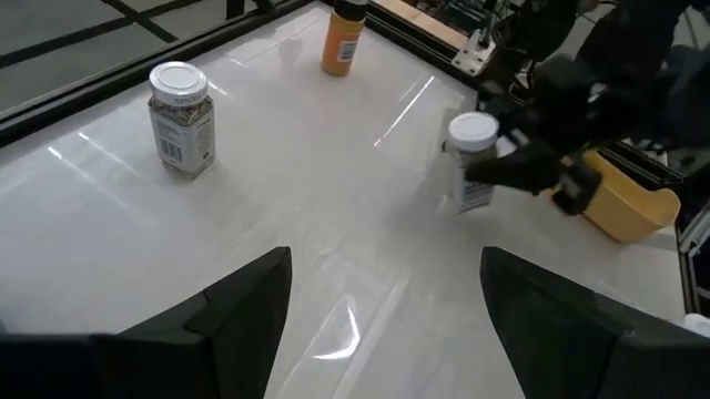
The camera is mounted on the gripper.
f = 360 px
**From the gripper's fingertips, what is the position of the lid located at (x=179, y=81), in centimeters? Axes: x right, y down, z forward.**
(-16.0, -12.1, 19.1)

**In centimeters, how far is the white-capped jar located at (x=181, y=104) from the fingertips along x, y and z, given camera axes x right, y down, z forward? Positive values mean it lies in that axis's positive direction from the fingertips.**
(-15.8, -10.2, 19.1)

